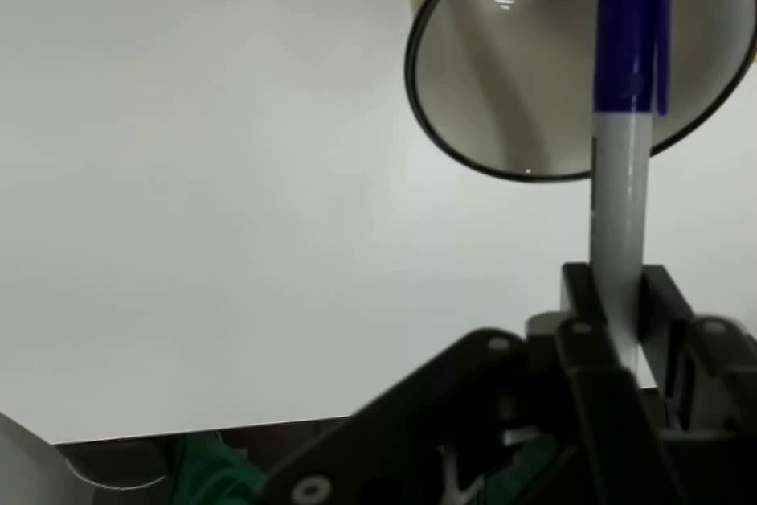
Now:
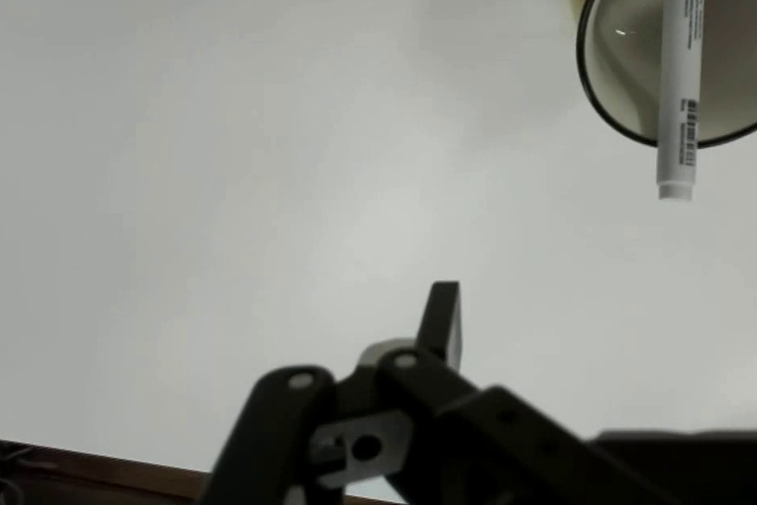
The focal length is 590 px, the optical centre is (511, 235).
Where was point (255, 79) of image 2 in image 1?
[156, 160]
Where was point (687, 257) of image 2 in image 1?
[693, 176]
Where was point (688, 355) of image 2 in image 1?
[725, 250]
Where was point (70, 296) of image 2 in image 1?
[121, 349]
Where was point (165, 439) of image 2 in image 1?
[267, 411]
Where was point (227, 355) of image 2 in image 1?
[279, 352]
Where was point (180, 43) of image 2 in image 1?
[63, 153]
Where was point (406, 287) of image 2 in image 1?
[409, 272]
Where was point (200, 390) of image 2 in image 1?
[273, 378]
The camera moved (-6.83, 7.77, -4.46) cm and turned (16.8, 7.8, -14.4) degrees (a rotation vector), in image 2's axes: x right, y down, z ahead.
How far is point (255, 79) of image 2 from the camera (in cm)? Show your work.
Match in image 1: (156, 160)
Lens distortion: small
Corrected for the turn = (156, 160) rotated by (-16.8, -7.8, 14.4) degrees = (55, 230)
Parallax in x = 55 − 255 = -200 px
Pixels from centre = 55 − 511 = -456 px
Depth = (focal length × move right − pixels from centre × move ahead) ÷ parallax = (590 × (-6.83) − (-456) × (-4.46)) ÷ (-200) = (-4029.7 − 2033.76) ÷ (-200) = -6063.46 ÷ (-200) = 30.3 cm
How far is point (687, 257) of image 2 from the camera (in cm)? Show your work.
Match in image 1: (693, 176)
Lens distortion: small
Corrected for the turn = (693, 176) rotated by (-16.8, -7.8, 14.4) degrees = (599, 385)
Parallax in y = 385 − 257 = 128 px
Pixels from centre = 385 − 235 = 150 px
Depth = (focal length × move down − pixels from centre × move ahead) ÷ parallax = (590 × 7.77 − 150 × (-4.46)) ÷ 128 = (4584.3 − (-669)) ÷ 128 = 5253.3 ÷ 128 = 41.0 cm
